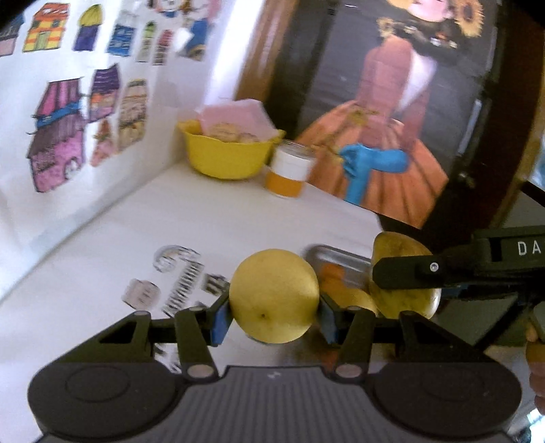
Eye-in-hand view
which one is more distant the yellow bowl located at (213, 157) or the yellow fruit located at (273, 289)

The yellow bowl.

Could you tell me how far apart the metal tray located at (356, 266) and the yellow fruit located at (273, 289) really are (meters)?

0.274 m.

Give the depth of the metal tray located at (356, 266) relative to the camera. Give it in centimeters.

36.6 cm.

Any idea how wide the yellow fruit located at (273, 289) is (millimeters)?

47 mm.

